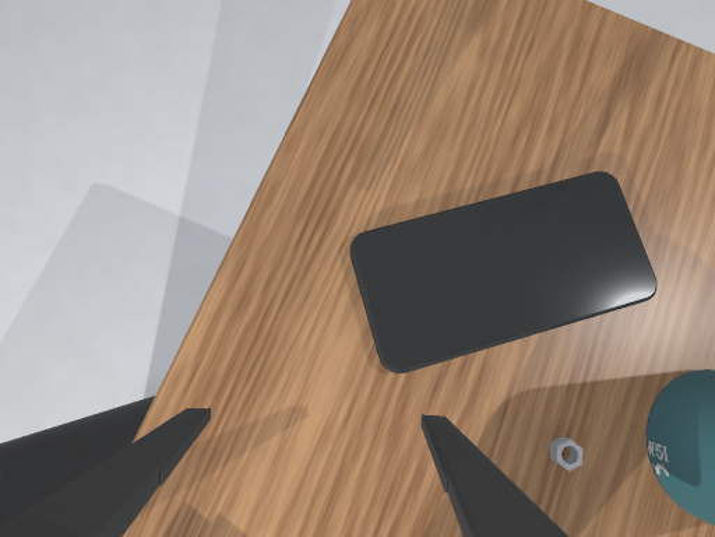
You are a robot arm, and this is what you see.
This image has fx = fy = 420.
<question>Work out how far the nut at column 573, row 457 is from the camera's viewpoint. Measure in cm. A rough figure will do.</question>
<answer>21 cm</answer>
<question>Work out how far pixel column 475, row 73 is from the camera's viewpoint. Measure in cm. A rough figure will do.</question>
<answer>24 cm</answer>
<question>Work out how far pixel column 510, row 452 is from the camera's viewpoint. Measure in cm. A rough figure will do.</question>
<answer>21 cm</answer>
<question>Work out how far the phone at column 500, row 270 is from the camera's viewpoint. Measure in cm. A rough figure will do.</question>
<answer>22 cm</answer>
<question>Work out how far pixel column 217, row 509 is from the camera's viewpoint. Measure in cm. A rough figure will do.</question>
<answer>20 cm</answer>
<question>Work out how far pixel column 39, row 56 is from the camera's viewpoint. Measure in cm. A rough figure will do.</question>
<answer>88 cm</answer>
